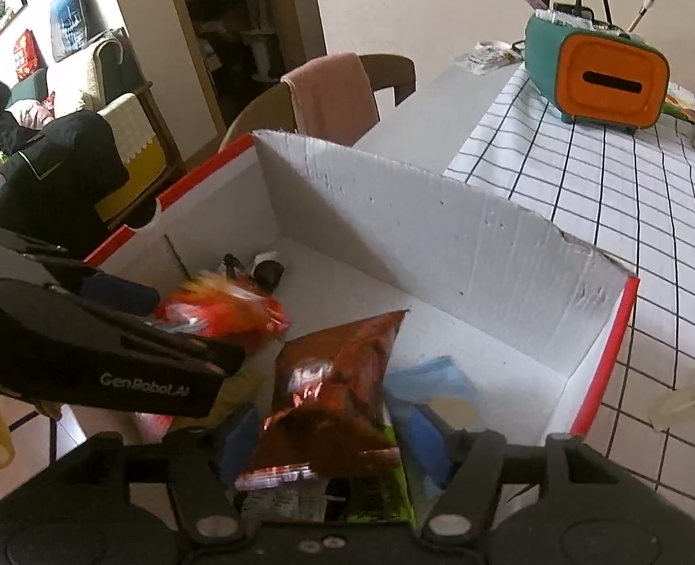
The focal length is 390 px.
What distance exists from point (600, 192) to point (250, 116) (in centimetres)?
45.2

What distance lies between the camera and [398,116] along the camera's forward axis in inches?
19.48

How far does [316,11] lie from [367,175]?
8.740ft

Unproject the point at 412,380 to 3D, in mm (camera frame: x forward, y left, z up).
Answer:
(247, -42, -63)

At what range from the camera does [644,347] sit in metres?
0.237

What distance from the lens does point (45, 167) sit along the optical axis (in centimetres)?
105.7

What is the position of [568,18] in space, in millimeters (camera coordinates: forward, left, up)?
(375, -290, 358)

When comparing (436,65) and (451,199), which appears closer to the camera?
(451,199)

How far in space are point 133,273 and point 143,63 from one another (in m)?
1.740

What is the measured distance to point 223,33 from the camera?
2.607 m

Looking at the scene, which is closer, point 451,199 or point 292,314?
point 451,199

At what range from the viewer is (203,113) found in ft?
6.069

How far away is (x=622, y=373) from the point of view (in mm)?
228

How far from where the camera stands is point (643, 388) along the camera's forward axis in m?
0.218

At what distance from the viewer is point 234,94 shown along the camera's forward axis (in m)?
2.671

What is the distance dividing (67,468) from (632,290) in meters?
0.214

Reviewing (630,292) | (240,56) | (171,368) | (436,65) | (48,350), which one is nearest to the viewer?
(48,350)
